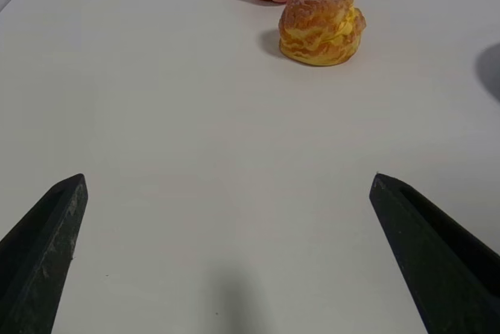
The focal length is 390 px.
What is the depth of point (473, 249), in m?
0.09
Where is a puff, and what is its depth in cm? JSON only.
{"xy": [321, 25], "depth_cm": 32.6}
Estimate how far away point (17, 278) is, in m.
0.08
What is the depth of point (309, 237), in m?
0.22
